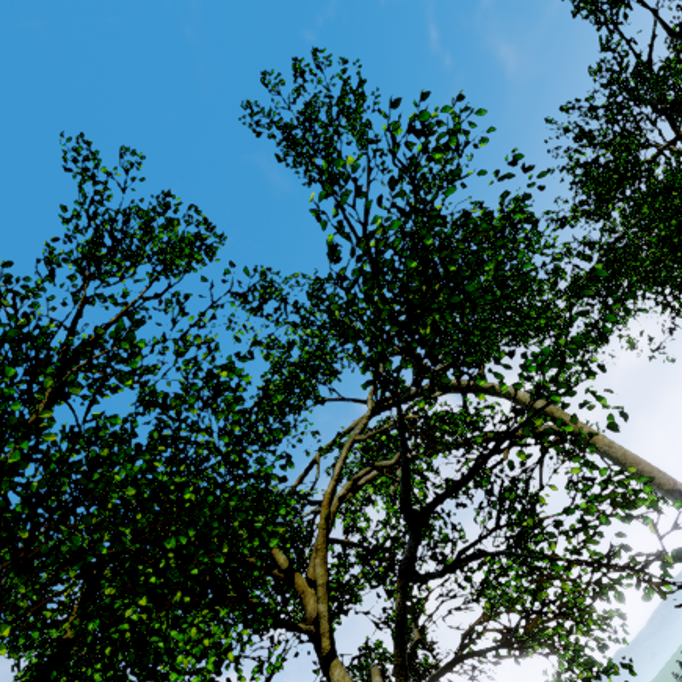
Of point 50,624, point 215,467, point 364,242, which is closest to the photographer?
point 364,242

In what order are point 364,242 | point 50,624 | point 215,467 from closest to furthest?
point 364,242 → point 50,624 → point 215,467

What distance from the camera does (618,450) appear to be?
2244cm

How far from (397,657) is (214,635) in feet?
9.59

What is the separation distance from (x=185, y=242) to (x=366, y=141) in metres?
17.6

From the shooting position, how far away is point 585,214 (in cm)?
3233

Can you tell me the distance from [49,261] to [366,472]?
32.2ft

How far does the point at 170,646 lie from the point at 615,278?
25.3 meters

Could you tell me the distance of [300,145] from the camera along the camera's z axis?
2764 cm

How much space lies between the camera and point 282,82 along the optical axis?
25974mm

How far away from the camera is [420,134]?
5524 millimetres

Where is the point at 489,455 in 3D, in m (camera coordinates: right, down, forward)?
(1.91, 1.50, 6.43)

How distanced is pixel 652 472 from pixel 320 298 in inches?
690

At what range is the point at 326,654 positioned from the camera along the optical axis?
9.12 metres

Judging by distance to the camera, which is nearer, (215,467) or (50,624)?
(50,624)

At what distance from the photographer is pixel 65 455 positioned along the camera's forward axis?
7.01 metres

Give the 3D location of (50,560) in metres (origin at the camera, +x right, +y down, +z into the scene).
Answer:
(-3.41, 2.58, 5.68)

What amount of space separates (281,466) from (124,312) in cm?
594

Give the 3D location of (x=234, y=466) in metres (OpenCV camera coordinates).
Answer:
(-1.88, 2.21, 8.63)

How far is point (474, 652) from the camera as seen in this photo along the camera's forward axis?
8510 millimetres

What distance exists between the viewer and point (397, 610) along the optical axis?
754 cm
